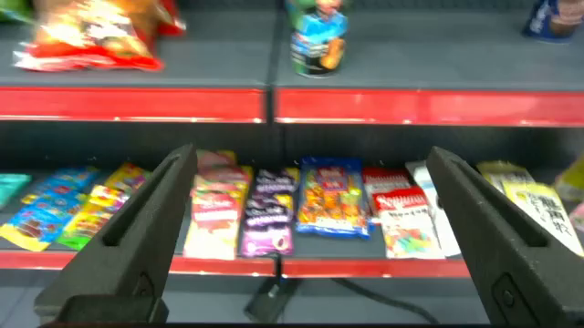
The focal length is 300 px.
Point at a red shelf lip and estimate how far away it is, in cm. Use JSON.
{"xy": [335, 106], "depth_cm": 35.4}
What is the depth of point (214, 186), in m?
0.736
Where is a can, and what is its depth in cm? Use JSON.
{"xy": [317, 15], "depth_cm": 32.0}
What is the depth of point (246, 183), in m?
0.759
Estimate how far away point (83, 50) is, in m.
0.383
